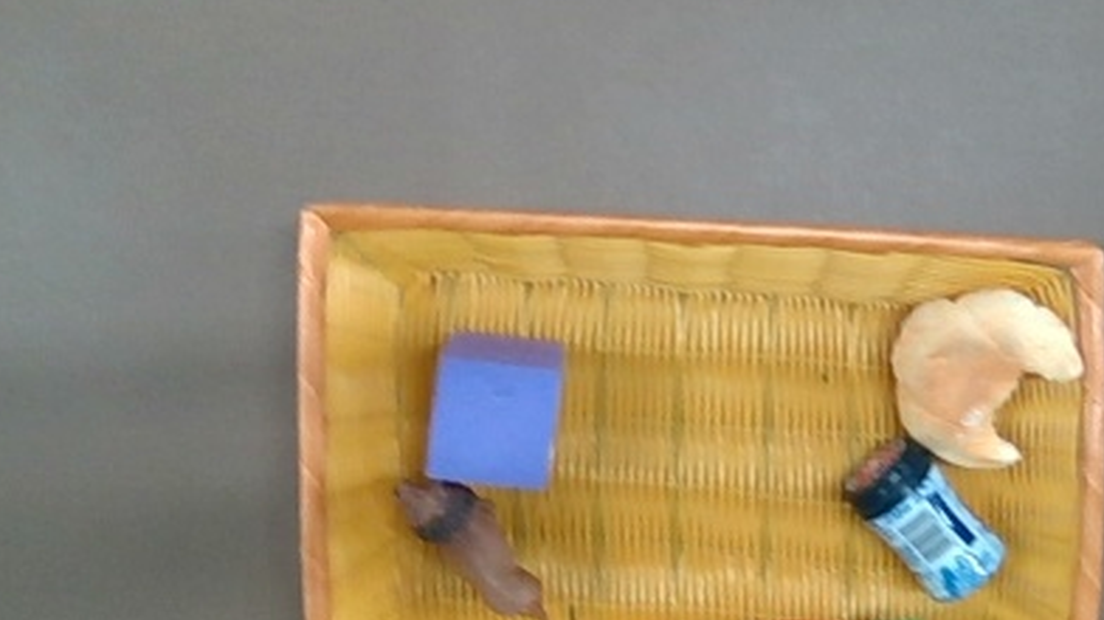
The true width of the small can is four centimetres.
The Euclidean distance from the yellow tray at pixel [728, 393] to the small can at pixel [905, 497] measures eleven centimetres.
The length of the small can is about eight centimetres.
